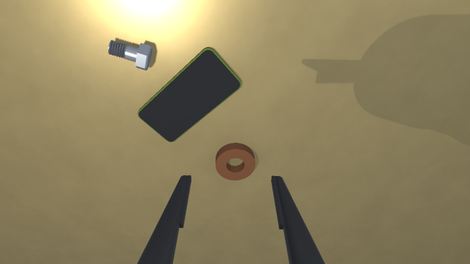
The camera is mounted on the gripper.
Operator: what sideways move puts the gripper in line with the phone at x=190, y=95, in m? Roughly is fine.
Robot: It's 0.06 m to the left.
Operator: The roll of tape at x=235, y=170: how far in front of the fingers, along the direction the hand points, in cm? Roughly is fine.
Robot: 27 cm along the approach axis.
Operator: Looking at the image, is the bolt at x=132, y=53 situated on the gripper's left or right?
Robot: Looks like left.
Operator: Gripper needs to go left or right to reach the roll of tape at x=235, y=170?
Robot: Right, I think.
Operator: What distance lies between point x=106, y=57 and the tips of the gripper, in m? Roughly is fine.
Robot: I'd put it at 0.33 m.
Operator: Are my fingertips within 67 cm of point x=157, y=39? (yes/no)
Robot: Yes
